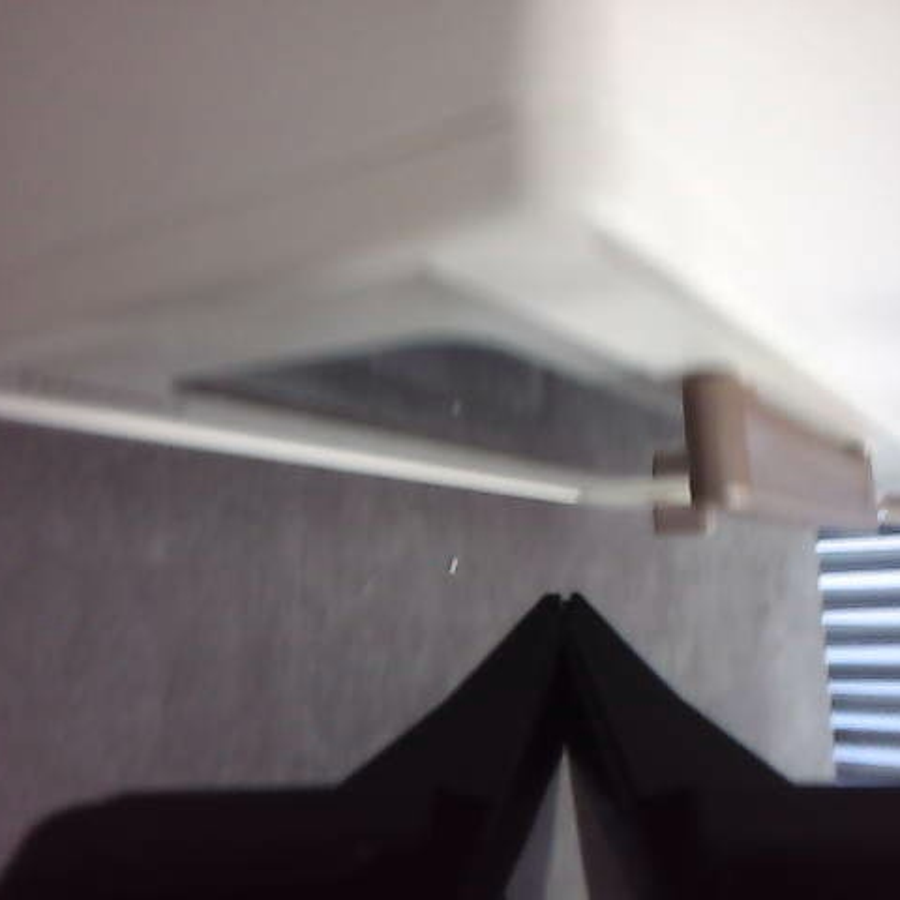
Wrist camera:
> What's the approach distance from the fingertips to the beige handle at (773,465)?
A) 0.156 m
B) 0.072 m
B
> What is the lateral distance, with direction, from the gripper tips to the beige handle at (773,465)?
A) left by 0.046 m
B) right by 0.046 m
B
